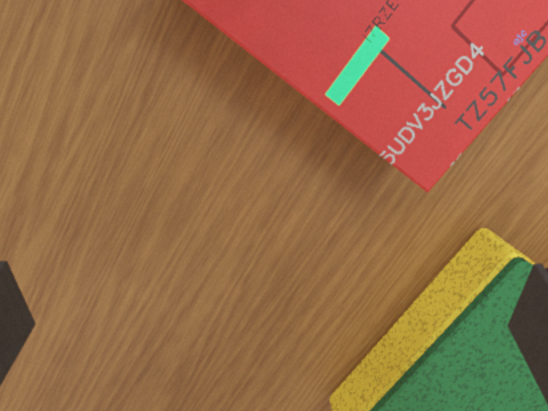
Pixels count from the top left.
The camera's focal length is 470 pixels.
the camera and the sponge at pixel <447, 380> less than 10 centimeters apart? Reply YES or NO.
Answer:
NO
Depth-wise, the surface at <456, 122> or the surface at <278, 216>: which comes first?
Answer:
surface at <456, 122>
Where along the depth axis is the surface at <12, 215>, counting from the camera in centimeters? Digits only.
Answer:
18.4
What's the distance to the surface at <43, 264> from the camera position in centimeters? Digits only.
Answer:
19.2
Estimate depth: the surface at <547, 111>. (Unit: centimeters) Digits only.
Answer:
18.2
